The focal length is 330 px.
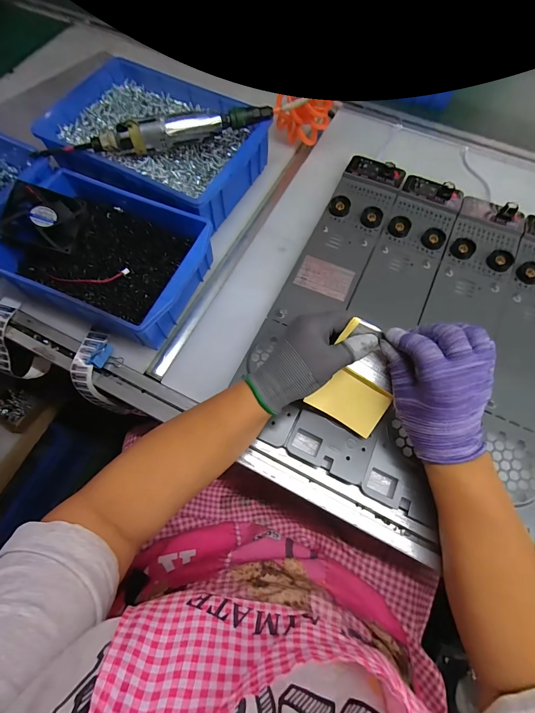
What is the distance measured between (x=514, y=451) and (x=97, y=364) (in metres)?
0.507

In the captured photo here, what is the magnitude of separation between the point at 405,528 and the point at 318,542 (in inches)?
6.66

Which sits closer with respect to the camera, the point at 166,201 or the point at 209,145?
the point at 166,201

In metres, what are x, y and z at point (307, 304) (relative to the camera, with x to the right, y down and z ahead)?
(0.055, -0.070, 0.452)

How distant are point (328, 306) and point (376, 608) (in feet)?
1.243

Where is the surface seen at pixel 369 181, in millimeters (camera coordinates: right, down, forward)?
(159, -272, 516)

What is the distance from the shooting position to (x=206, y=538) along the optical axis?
1.557 feet

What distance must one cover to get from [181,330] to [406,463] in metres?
0.333

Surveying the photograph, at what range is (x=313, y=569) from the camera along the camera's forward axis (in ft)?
1.335

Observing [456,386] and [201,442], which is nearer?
[456,386]

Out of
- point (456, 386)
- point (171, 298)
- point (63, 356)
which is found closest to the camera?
point (456, 386)

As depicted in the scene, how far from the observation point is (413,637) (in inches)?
16.06

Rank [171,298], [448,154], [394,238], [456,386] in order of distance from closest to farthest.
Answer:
[456,386], [171,298], [394,238], [448,154]

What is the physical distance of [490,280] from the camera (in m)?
0.453

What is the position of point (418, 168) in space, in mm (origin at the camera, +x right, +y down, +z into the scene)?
(248, -309, 542)

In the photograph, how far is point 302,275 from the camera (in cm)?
46.7

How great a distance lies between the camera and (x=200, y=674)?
198mm

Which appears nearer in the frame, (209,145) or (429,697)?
(429,697)

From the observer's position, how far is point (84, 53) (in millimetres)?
649

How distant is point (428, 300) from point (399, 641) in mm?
406

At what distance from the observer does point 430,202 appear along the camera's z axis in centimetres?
50.1

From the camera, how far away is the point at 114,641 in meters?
0.204

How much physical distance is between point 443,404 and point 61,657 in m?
0.324
